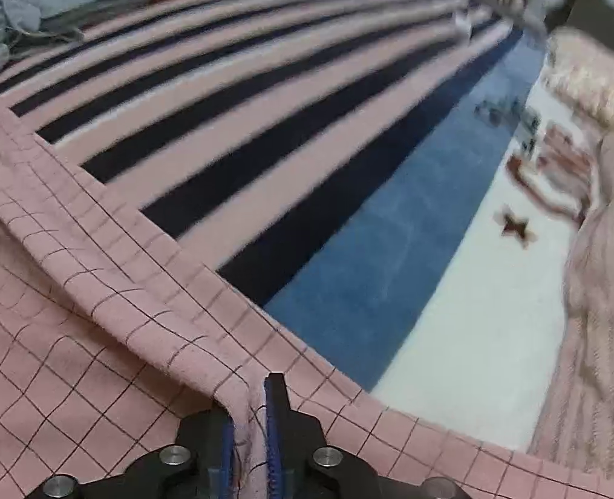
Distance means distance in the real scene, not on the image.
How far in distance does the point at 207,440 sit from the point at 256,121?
0.806 ft

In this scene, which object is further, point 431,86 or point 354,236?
point 431,86

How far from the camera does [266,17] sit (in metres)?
0.427

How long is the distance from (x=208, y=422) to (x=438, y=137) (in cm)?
30.8

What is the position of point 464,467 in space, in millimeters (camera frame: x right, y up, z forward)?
(75, -93, 136)

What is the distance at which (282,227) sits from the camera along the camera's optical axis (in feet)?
0.721

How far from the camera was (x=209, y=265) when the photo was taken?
0.194 meters

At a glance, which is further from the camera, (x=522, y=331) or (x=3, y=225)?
(x=522, y=331)

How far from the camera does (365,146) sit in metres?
0.283

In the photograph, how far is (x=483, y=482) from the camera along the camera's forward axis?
5.18 inches

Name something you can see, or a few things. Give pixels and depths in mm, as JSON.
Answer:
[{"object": "pants", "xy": [40, 300], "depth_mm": 152}]

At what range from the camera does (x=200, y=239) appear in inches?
7.98

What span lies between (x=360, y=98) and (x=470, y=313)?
21.8cm

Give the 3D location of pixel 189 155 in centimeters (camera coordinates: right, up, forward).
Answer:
(-7.8, 6.5, 24.1)

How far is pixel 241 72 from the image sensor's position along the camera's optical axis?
32.3 cm

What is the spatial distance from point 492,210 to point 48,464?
1.062 ft

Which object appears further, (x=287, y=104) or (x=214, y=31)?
(x=214, y=31)

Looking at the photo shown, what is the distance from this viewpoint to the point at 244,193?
0.230 metres
